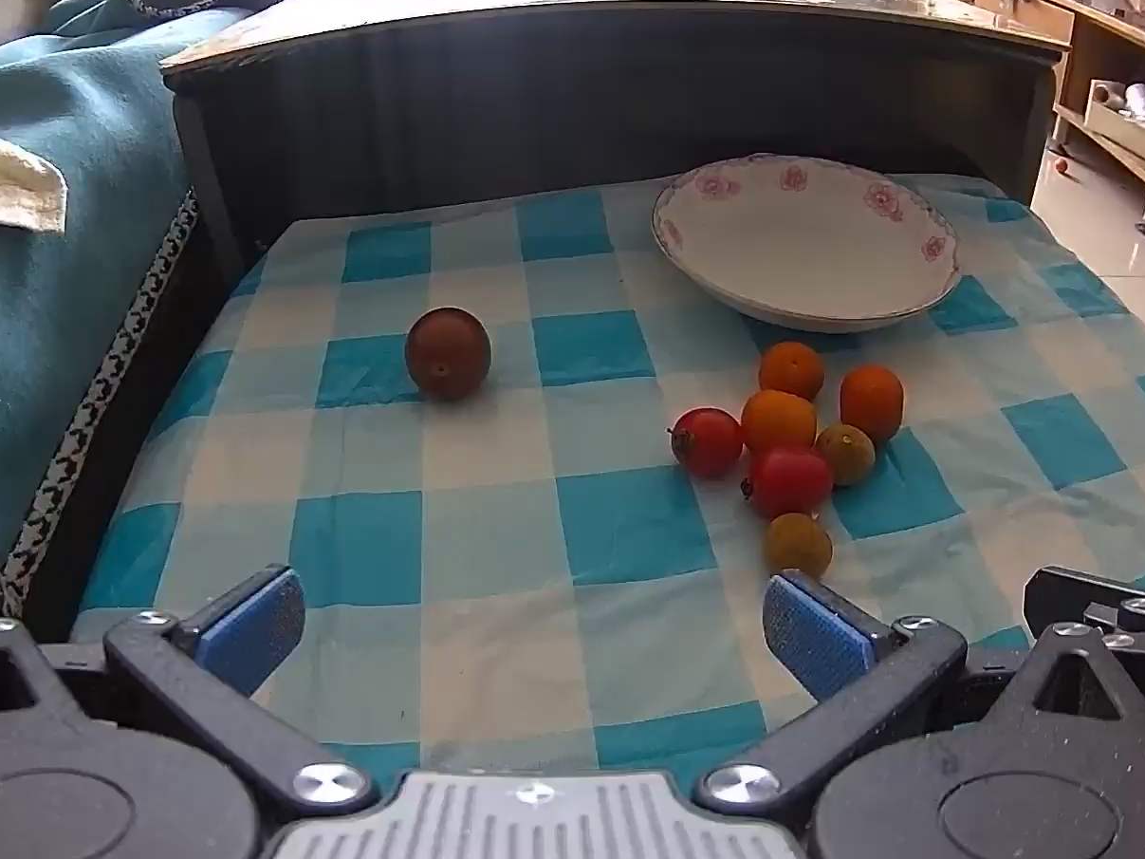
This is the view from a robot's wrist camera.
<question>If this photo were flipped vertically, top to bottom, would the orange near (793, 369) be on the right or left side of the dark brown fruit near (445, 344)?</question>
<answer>Right.</answer>
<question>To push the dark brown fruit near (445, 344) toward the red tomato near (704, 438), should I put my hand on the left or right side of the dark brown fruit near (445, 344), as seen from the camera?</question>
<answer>Left.</answer>
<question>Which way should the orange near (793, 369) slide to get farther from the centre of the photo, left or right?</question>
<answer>Right.</answer>
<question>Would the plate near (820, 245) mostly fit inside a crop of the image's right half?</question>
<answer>Yes.</answer>
